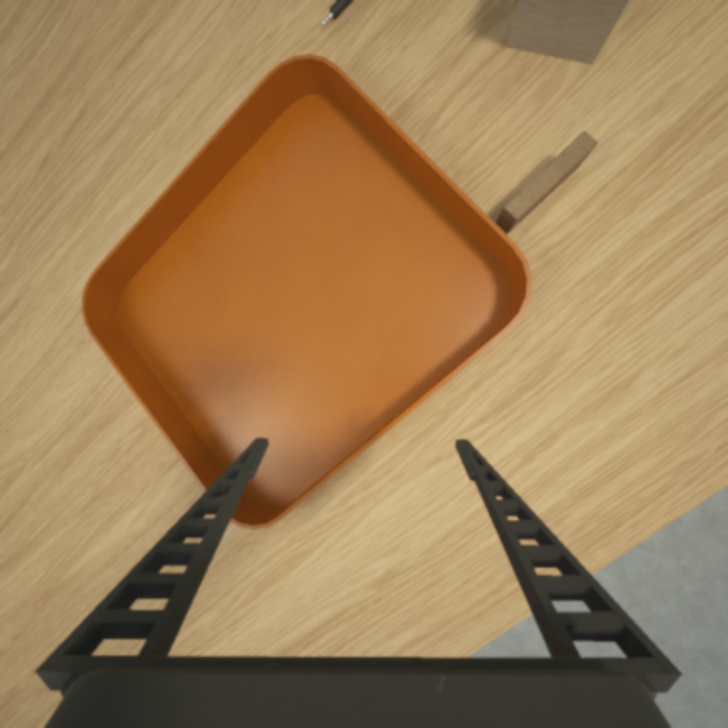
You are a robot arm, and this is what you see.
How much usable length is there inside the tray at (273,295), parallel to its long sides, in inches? 13.9
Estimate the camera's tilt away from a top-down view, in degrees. 11
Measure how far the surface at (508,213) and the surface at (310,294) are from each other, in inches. 7.7
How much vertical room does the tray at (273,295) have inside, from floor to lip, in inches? 1.4
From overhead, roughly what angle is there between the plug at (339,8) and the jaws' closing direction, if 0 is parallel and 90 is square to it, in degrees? 39
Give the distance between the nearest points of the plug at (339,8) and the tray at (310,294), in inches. 2.6
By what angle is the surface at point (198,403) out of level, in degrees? 0
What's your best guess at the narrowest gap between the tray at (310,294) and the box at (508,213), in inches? 0.7
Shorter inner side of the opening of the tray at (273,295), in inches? 12.5
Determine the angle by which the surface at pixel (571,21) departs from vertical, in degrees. 0
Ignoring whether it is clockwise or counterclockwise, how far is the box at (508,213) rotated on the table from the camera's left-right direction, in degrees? 43
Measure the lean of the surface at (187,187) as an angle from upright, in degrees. 0
